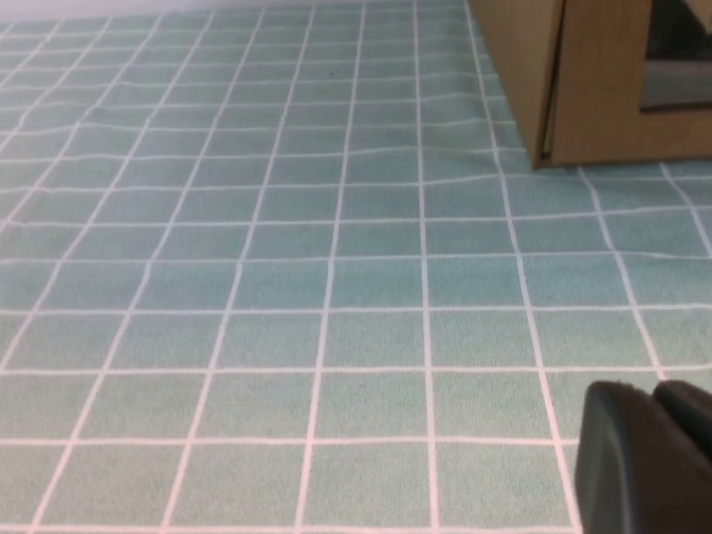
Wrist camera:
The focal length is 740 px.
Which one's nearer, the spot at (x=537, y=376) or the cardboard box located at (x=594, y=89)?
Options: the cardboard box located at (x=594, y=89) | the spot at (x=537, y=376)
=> the spot at (x=537, y=376)
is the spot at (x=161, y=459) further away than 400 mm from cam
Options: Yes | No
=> No
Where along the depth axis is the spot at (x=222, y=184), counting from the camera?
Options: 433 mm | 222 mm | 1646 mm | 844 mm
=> 433 mm
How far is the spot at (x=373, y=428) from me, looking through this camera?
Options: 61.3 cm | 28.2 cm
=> 28.2 cm
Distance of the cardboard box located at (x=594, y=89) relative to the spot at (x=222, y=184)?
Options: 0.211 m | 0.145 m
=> 0.211 m
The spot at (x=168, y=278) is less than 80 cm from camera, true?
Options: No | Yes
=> Yes
